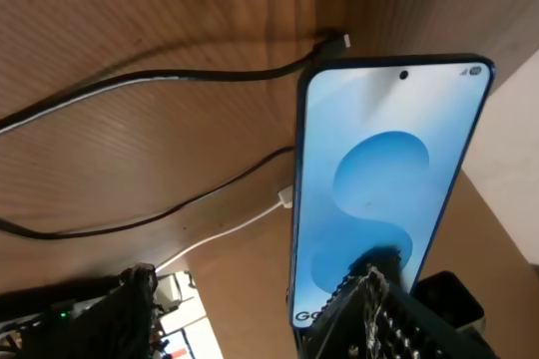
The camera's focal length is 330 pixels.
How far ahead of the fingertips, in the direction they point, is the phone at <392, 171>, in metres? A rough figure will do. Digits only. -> 0.05
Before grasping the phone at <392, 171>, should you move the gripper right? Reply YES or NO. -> YES
